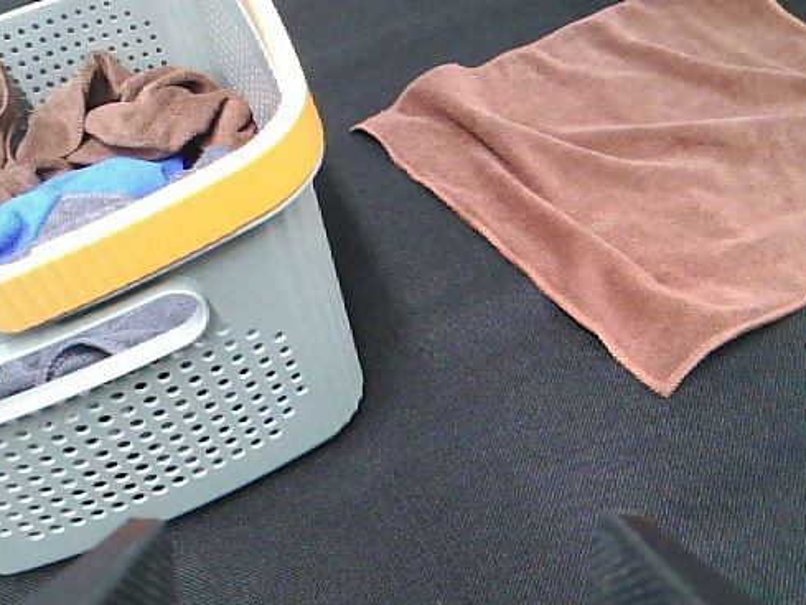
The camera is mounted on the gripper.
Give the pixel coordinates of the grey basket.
x=150, y=414
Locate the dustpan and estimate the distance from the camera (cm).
can't see any dustpan
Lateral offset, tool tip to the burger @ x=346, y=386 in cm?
no burger in view
